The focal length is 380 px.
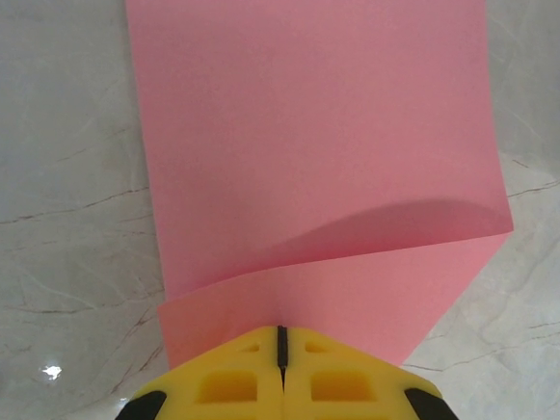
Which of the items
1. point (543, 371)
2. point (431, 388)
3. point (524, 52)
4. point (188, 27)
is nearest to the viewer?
point (431, 388)

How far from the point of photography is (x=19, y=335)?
8.7 cm

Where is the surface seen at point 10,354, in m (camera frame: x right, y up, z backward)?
(-0.063, -0.033, -0.087)

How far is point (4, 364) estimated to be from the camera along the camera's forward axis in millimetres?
88

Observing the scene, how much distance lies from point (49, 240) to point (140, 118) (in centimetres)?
3.5

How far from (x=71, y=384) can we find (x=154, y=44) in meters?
0.08

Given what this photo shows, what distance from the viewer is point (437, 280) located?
0.12 metres

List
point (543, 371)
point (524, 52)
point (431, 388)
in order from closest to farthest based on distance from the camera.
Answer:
point (431, 388)
point (524, 52)
point (543, 371)

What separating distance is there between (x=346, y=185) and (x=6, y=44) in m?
0.08

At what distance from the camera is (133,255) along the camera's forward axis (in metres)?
0.09

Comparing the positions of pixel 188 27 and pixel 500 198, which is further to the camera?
pixel 500 198

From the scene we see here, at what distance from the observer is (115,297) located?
0.09 metres

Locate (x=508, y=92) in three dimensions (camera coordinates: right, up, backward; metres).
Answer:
(0.069, 0.035, -0.113)

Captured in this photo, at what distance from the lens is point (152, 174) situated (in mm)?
90

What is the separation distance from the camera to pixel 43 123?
8.2 centimetres

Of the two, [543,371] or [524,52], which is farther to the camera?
[543,371]

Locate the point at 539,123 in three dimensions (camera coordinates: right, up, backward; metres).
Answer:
(0.082, 0.027, -0.118)

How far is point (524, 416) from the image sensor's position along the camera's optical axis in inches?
5.31

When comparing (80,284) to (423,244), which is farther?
(423,244)

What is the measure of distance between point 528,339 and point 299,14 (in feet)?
0.42

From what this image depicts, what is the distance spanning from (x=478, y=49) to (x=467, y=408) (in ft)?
0.38

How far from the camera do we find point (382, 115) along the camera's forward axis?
4.07 inches
